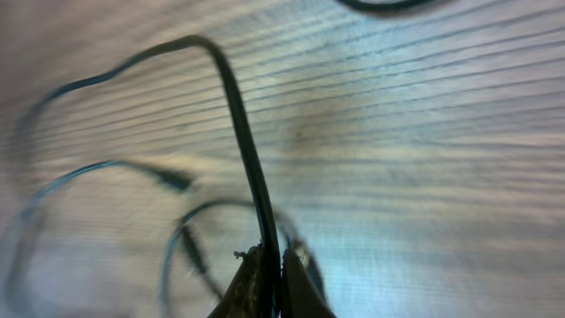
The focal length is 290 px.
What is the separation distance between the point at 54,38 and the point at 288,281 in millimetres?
247

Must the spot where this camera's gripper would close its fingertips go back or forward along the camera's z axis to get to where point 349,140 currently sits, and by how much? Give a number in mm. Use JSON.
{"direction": "forward", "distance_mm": 90}

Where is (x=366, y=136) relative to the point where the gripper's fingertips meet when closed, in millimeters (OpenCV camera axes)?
(56, -48, 88)

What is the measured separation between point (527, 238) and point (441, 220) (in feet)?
0.170

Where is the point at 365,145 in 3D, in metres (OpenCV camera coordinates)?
(0.055, -0.008, 0.184)

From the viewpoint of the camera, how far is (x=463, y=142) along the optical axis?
0.569 ft

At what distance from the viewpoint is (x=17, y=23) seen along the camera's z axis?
0.211 metres

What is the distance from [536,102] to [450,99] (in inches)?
1.80

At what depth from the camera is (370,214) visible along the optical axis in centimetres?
19.3

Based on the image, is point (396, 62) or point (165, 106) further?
point (165, 106)

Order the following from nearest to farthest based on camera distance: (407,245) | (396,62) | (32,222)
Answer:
(396,62)
(407,245)
(32,222)

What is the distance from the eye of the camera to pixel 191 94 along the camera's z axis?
0.650ft

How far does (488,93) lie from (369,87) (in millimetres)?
68

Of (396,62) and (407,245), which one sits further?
(407,245)

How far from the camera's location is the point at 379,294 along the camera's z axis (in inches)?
8.00

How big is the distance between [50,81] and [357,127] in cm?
22.9

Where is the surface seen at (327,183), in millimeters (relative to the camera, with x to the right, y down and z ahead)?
(32, 17, 194)

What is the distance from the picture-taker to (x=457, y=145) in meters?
0.174

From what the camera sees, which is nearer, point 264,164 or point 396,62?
point 396,62

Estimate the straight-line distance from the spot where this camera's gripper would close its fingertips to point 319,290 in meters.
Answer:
0.135

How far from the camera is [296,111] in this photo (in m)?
0.188

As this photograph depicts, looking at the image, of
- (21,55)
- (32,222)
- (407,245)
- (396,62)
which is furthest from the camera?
(32,222)

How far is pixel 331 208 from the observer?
0.645 ft

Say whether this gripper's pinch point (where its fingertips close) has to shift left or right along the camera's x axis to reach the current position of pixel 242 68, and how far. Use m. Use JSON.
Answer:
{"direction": "left", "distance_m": 0.025}

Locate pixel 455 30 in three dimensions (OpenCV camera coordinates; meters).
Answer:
(0.100, -0.073, 0.163)

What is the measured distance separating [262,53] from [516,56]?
0.481 ft

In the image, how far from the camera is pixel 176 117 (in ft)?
0.668
